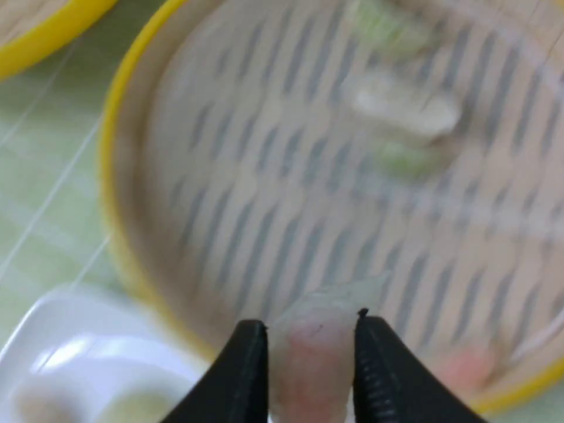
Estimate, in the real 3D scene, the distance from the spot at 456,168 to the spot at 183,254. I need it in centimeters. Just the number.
15.2

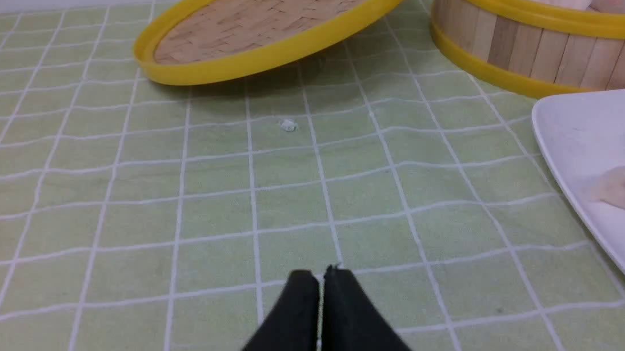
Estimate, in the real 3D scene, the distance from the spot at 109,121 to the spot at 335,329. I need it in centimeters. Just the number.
36.8

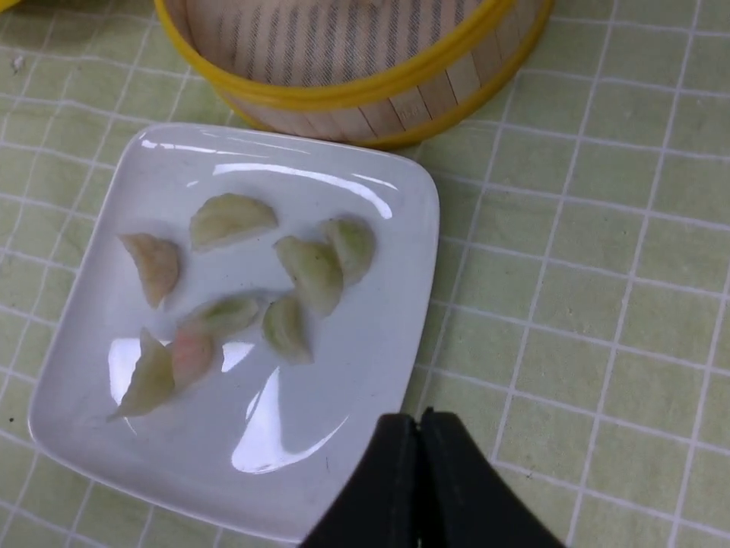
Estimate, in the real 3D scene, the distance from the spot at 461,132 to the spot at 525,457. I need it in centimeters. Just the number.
20.2

